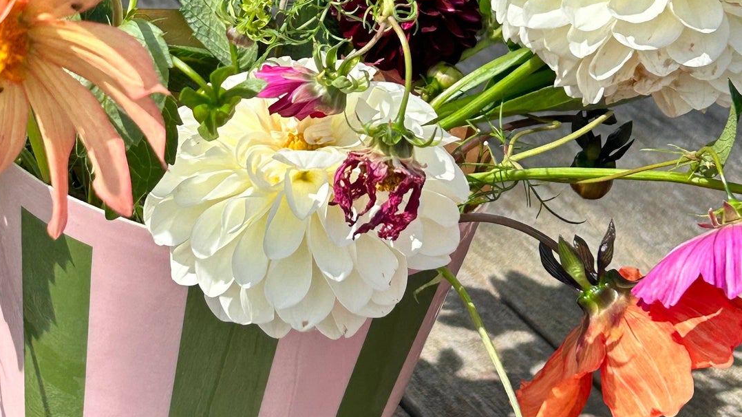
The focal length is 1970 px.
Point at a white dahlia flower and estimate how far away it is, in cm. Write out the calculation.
Location: (295, 220)
Edge pixels: (149, 226), (465, 199)
Apparent span = √((465 − 149)² + (226 − 199)²) = 317 px
True span ≈ 12.7 cm
Distance = focal length × true span ÷ apparent span = 1970 × 12.7 ÷ 317 = 78.9 cm
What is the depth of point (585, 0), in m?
0.795
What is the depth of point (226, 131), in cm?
79.6
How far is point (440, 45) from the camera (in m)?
0.883
